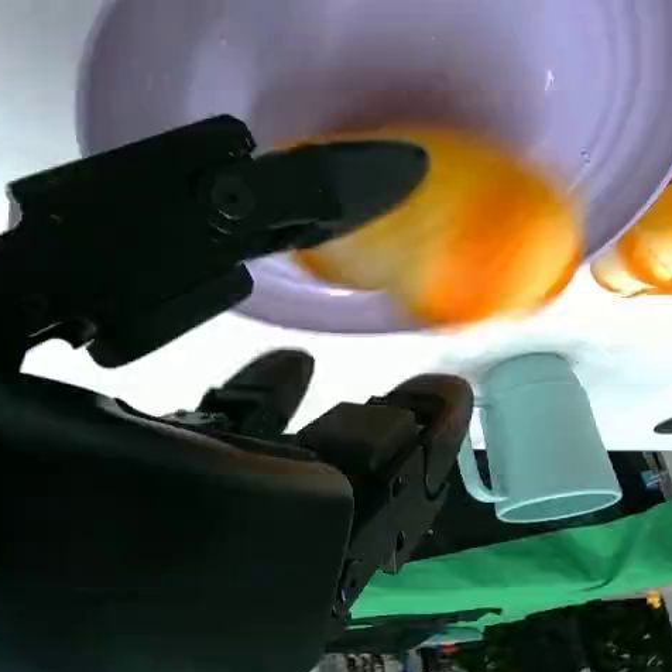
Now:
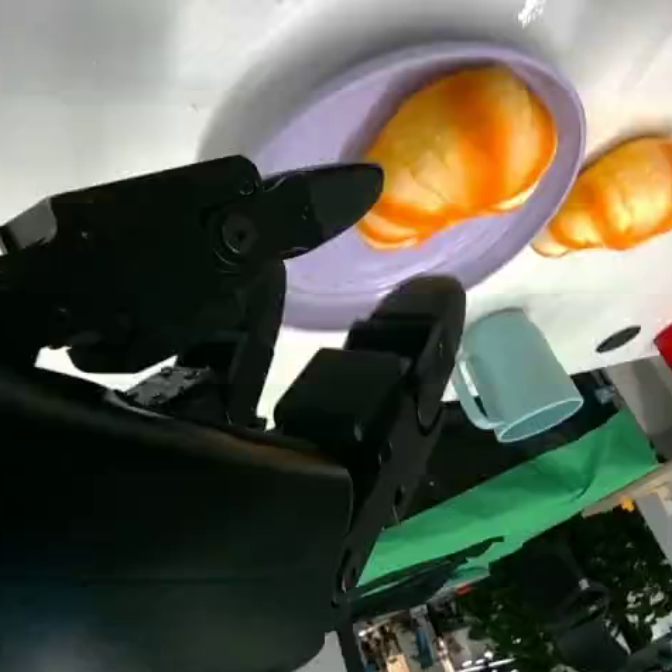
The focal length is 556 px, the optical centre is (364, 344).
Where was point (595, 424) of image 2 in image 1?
[632, 510]
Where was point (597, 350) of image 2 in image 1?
[655, 430]
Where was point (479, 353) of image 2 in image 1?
[498, 401]
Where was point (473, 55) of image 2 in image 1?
out of view
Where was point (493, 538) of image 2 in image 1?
[490, 608]
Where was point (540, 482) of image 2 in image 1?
[554, 560]
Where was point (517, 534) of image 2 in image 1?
[519, 608]
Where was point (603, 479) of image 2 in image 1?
[630, 575]
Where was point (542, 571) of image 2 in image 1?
[543, 646]
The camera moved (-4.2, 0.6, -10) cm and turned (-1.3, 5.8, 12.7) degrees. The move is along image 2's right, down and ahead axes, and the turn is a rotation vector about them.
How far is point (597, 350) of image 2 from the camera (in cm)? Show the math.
Same point in image 1: (655, 430)
Lens distortion: small
With the camera's turn undone = (655, 430) rotated by (1.3, -5.8, -12.7) degrees = (596, 357)
Shift in y = 357 - 350 = 7 px, too small to triangulate
Depth by eye ≈ 67.2 cm
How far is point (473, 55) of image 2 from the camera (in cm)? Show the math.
Same point in image 1: out of view, so can't triangulate
Depth by eye ≈ 21.1 cm
